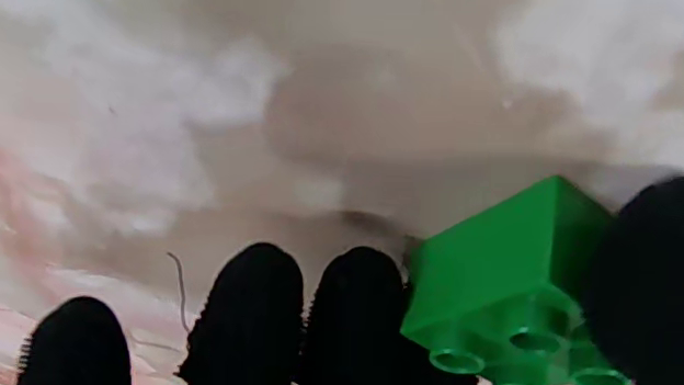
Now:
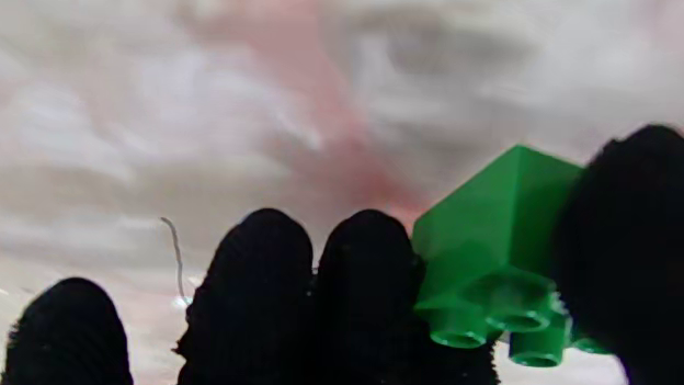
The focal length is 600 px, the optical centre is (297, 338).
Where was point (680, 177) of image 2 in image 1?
on the gripper
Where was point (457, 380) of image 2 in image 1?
on the gripper
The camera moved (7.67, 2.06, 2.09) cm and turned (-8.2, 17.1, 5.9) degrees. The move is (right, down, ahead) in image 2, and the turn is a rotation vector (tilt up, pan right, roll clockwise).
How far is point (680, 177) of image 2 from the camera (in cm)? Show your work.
Match in image 1: it moves with the camera, so can't triangulate
Depth by eye ≈ 7.6 cm
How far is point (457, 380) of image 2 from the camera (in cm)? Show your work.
Match in image 1: it moves with the camera, so can't triangulate
Depth by eye ≈ 11.6 cm
